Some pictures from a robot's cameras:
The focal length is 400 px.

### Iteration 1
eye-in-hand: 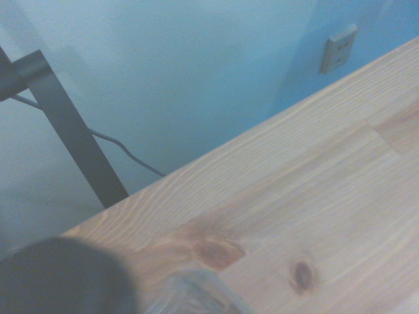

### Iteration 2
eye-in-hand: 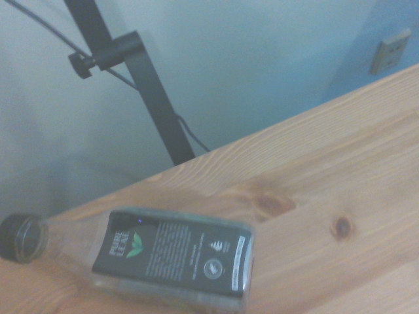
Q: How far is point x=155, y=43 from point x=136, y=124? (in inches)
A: 8.3 inches
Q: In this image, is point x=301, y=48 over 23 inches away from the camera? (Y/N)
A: Y
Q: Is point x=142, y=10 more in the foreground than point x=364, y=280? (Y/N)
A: N
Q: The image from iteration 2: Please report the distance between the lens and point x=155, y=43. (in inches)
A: 26.1 inches
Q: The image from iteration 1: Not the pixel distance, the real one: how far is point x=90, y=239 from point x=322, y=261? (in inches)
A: 7.0 inches
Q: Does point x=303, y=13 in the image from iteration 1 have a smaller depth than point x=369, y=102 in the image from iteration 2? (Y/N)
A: N
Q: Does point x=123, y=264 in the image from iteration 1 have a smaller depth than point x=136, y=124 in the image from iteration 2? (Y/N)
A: Y
